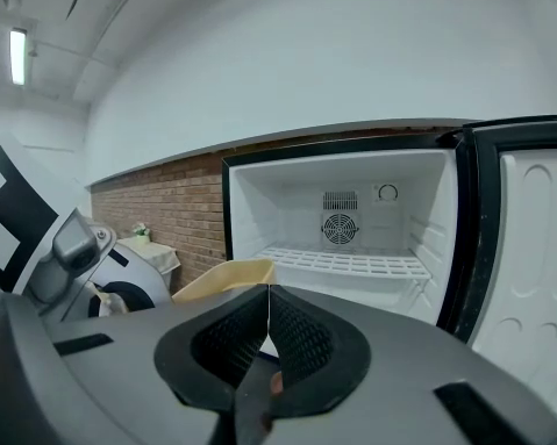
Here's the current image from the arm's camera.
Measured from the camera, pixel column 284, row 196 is 0.514m away.
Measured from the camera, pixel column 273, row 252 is 0.438m away.
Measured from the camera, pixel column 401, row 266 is 0.300m away.
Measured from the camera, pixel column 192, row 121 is 0.878m away.
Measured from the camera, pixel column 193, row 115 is 0.868m away.
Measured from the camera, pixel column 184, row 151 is 0.940m away.
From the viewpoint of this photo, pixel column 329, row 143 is 0.243m away.
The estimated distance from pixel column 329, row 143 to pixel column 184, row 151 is 1.007m.
